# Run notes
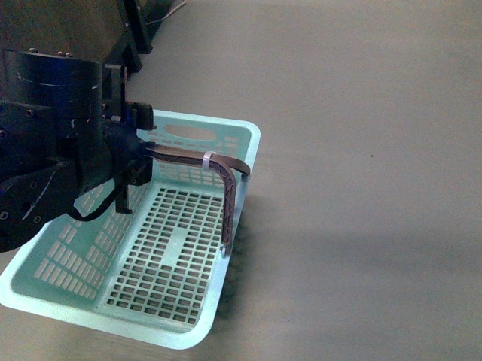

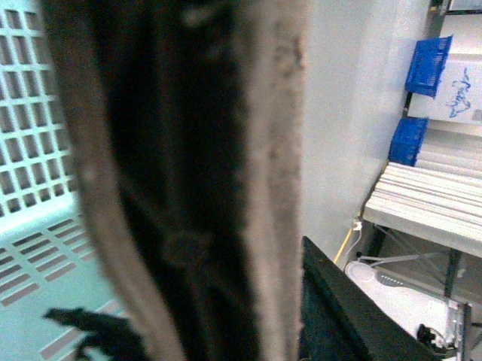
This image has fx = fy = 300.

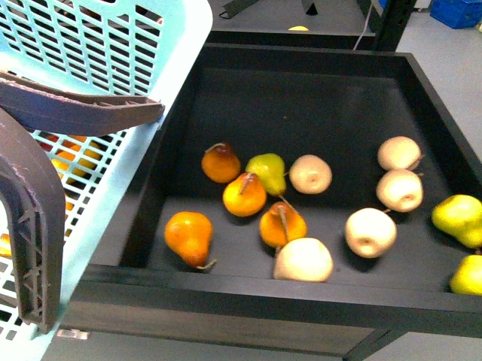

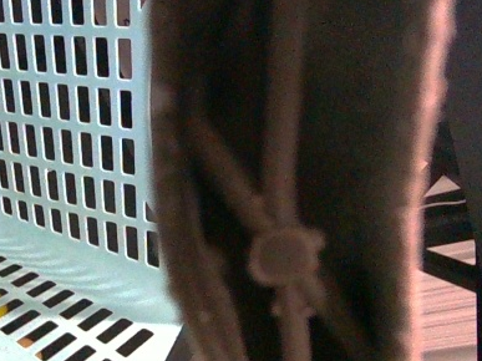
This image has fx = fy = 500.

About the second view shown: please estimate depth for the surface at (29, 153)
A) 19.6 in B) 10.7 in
B
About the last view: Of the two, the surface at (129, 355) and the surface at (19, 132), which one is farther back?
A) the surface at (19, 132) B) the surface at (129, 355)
A
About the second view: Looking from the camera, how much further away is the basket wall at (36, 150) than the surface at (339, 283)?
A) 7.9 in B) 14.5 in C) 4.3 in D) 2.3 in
A
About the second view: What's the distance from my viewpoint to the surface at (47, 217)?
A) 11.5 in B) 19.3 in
A
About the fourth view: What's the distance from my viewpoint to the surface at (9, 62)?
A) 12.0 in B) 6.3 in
A
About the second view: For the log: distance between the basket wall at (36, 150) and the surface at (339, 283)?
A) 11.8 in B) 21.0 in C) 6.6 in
A
